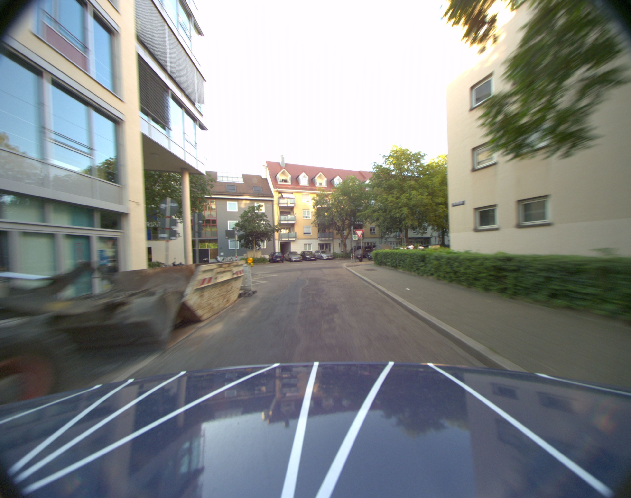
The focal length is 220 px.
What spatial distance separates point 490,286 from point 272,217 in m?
32.8

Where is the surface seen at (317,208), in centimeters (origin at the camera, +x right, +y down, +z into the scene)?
(7, -748, 3903)

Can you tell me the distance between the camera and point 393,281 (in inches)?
396

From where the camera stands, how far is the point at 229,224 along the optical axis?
33.8 meters

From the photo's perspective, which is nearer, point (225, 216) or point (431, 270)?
point (431, 270)

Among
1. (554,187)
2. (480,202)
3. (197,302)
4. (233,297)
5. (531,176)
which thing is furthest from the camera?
(480,202)

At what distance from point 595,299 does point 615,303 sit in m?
0.24

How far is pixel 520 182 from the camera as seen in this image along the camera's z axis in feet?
28.0

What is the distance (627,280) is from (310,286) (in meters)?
8.28

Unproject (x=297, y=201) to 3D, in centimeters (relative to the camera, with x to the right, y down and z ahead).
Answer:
(-332, -856, 3775)

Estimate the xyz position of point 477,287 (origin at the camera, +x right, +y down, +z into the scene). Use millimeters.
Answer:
(4923, 1117, 6800)

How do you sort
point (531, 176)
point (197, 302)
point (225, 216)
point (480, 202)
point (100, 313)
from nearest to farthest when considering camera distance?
point (100, 313) < point (197, 302) < point (531, 176) < point (480, 202) < point (225, 216)

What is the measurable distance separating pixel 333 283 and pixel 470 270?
18.0ft

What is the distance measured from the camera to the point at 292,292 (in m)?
8.56

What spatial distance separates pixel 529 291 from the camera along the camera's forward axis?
521cm

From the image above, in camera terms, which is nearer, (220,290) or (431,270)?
(220,290)

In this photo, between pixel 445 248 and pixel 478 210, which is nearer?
pixel 478 210

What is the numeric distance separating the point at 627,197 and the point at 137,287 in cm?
1335

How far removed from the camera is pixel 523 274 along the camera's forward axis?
536 cm

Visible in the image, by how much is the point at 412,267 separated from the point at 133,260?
480 inches

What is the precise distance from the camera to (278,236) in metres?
36.5

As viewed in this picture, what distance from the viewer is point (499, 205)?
30.2ft

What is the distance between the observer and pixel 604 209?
666cm
